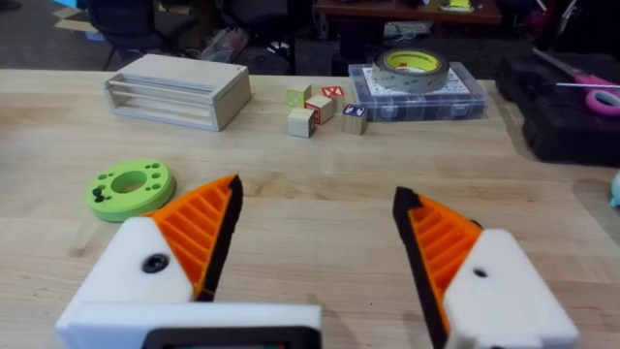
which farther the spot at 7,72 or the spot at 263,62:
the spot at 263,62
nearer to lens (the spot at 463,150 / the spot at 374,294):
the spot at 374,294
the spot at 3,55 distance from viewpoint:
300.9 cm
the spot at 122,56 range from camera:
271.8 cm
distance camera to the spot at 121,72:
53.5 cm
